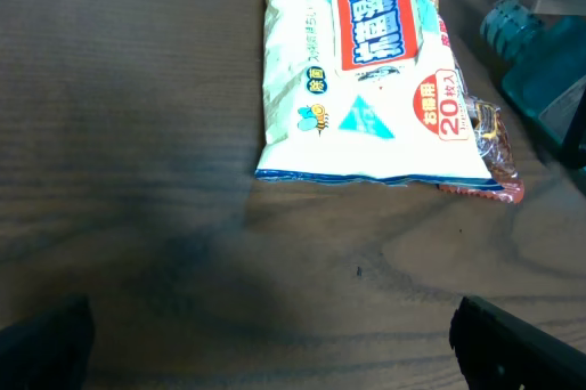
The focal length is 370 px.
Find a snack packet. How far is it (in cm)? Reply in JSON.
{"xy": [367, 120], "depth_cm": 19.2}
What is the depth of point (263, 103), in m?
0.21
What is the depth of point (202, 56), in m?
0.22
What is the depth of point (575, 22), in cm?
24.3
